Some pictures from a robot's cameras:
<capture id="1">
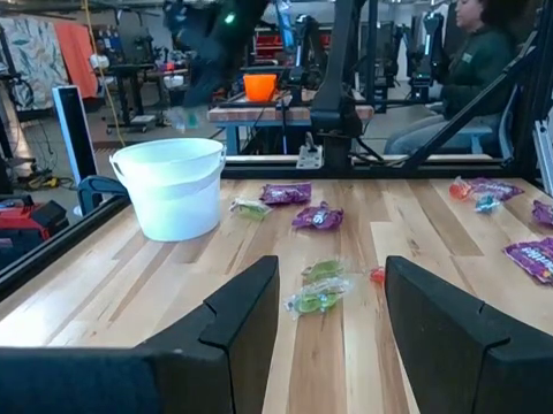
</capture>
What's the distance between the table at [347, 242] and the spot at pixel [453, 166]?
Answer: roughly 36.2 cm
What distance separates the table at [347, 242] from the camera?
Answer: roughly 49.6 cm
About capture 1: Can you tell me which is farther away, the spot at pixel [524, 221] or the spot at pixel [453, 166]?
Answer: the spot at pixel [453, 166]
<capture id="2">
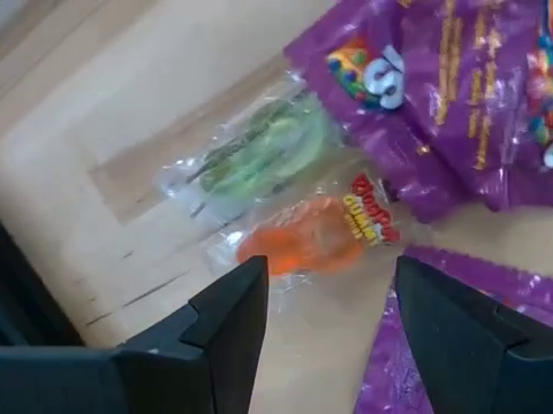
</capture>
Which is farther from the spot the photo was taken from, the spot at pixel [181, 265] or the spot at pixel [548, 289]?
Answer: the spot at pixel [181, 265]
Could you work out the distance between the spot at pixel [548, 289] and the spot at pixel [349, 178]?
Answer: roughly 7.4 cm
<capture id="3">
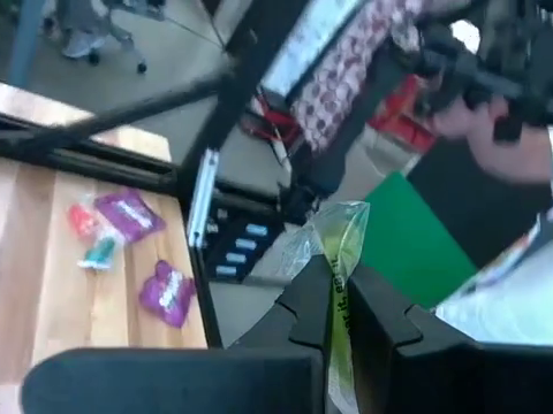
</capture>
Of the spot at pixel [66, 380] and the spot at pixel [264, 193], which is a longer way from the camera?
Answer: the spot at pixel [264, 193]
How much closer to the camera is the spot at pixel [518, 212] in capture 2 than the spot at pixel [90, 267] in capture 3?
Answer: 35.5 cm
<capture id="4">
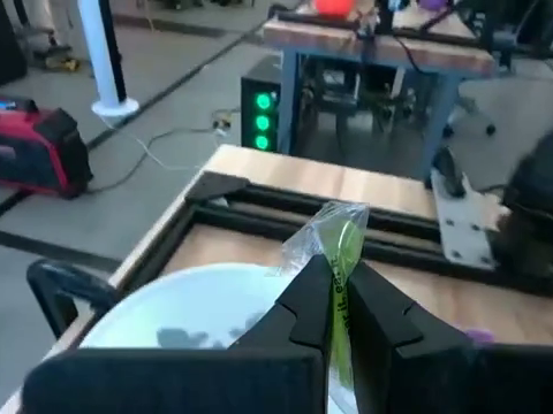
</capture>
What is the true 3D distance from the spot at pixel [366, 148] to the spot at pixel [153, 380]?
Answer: roughly 224.2 cm
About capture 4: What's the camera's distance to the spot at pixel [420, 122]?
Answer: roughly 237.8 cm
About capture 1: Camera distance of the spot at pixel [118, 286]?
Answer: roughly 42.9 cm
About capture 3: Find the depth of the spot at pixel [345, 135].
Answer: roughly 66.9 cm
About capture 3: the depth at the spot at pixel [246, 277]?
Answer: roughly 85.2 cm
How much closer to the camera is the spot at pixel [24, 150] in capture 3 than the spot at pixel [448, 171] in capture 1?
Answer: 18.8 cm
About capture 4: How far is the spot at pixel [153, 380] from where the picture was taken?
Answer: roughly 3.6 cm
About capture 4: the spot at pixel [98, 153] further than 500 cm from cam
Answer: no
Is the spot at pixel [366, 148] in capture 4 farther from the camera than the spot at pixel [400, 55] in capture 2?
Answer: yes
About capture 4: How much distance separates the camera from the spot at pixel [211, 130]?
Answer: roughly 243.9 cm
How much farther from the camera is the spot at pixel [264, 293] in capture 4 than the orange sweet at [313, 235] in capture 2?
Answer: 11.3 cm
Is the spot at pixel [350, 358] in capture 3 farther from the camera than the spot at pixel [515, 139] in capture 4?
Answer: no
